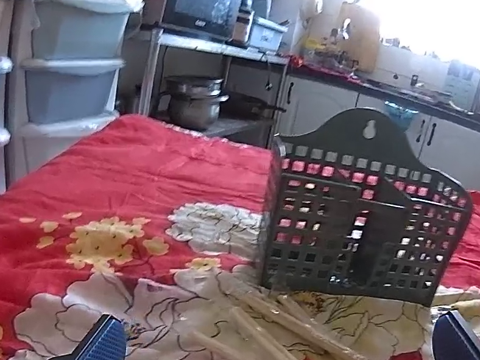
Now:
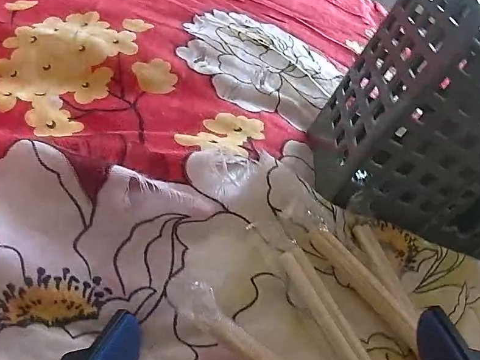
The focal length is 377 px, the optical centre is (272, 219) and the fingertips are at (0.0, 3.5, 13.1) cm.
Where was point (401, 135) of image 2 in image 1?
[280, 237]
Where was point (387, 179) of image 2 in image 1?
[287, 264]
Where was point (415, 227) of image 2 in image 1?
[321, 289]
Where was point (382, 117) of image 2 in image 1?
[267, 232]
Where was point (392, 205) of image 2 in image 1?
[300, 279]
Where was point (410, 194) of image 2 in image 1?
[307, 269]
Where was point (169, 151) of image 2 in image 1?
[166, 274]
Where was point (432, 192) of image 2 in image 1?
[319, 264]
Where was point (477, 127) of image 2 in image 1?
[318, 214]
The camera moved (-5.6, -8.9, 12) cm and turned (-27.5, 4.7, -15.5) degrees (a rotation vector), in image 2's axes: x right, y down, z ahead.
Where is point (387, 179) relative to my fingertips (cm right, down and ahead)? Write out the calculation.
In image 1: (287, 264)
Lens distortion: small
With the camera's turn undone = (287, 264) rotated by (27.5, -4.7, 15.5) degrees = (268, 77)
Parallax in x = 268 - 387 = -119 px
Pixels from centre = 268 - 272 = -4 px
Depth = (focal length * move right - pixels from centre * move ahead) / parallax = (377 * (-5.6) - (-4) * 12) / (-119) = (-2111.2 - (-48)) / (-119) = -2063.2 / (-119) = 17.3 cm
Right of the camera = (x - centre x) * depth / focal length = (387 - 272) * 17.3 / 377 = 5.3 cm
Down from the camera = (y - centre y) * depth / focal length = (179 - 219) * 17.3 / 377 = -1.8 cm
From the fingertips = (right, down, depth) - fingertips = (5.3, -1.8, 17.3) - (0.0, 3.5, 13.1) = (5.3, -5.3, 4.2) cm
Would the fingertips close on that exact spot? no
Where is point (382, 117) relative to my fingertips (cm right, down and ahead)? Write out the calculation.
In image 1: (267, 232)
Lens distortion: small
With the camera's turn undone = (267, 232) rotated by (27.5, -4.7, 15.5) degrees = (257, 34)
Parallax in x = 257 - 382 = -125 px
Pixels from centre = 257 - 272 = -15 px
Depth = (focal length * move right - pixels from centre * move ahead) / parallax = (377 * (-5.6) - (-15) * 12) / (-125) = (-2111.2 - (-180)) / (-125) = -1931.2 / (-125) = 15.4 cm
Right of the camera: about 4.8 cm
Down from the camera: about -4.4 cm
From the fingertips = (right, down, depth) - fingertips = (4.8, -4.4, 15.4) - (0.0, 3.5, 13.1) = (4.8, -7.9, 2.3) cm
Would the fingertips close on that exact spot? no
